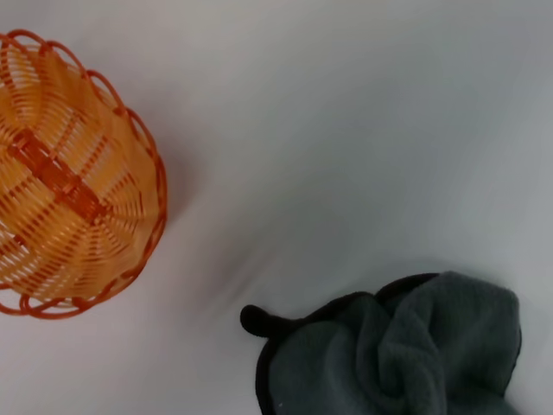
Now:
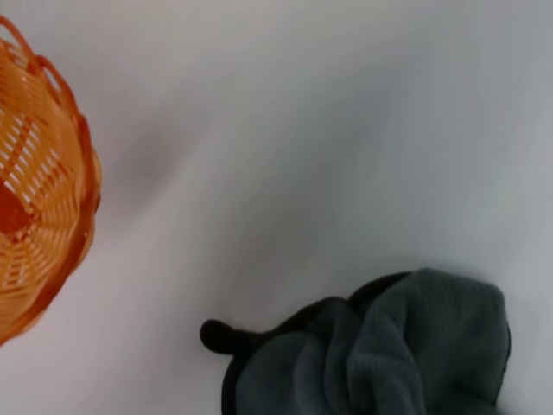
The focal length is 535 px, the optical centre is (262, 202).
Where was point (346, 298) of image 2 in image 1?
[374, 294]
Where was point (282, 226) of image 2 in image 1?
[319, 225]
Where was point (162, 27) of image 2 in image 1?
[219, 35]
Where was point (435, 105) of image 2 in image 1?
[467, 122]
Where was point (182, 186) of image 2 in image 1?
[230, 182]
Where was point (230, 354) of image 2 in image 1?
[265, 337]
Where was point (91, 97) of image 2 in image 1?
[151, 96]
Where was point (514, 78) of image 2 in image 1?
[541, 101]
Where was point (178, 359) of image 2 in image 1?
[218, 338]
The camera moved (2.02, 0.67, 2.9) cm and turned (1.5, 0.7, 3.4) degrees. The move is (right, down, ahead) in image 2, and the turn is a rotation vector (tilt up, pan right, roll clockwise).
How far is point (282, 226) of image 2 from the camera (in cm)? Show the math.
In image 1: (319, 225)
Lens distortion: small
With the camera's turn undone = (319, 225) rotated by (-1.5, -0.7, -3.4) degrees = (314, 236)
Parallax in x = 314 - 282 = 32 px
Pixels from centre = 314 - 262 = 52 px
Depth = (focal length · move right - pixels from centre · move ahead) / parallax = (535 · 2.02 - 52 · 2.9) / 32 = (1080.7 - 150.8) / 32 = 929.9 / 32 = 29.1 cm
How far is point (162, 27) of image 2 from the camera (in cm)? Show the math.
In image 1: (219, 35)
Lens distortion: small
With the camera's turn undone = (219, 35) rotated by (-1.5, -0.7, -3.4) degrees = (203, 53)
Parallax in x = 203 - 162 = 41 px
Pixels from centre = 203 - 262 = -59 px
Depth = (focal length · move right - pixels from centre · move ahead) / parallax = (535 · 2.02 - (-59) · 2.9) / 41 = (1080.7 - (-171.1)) / 41 = 1251.8 / 41 = 30.5 cm
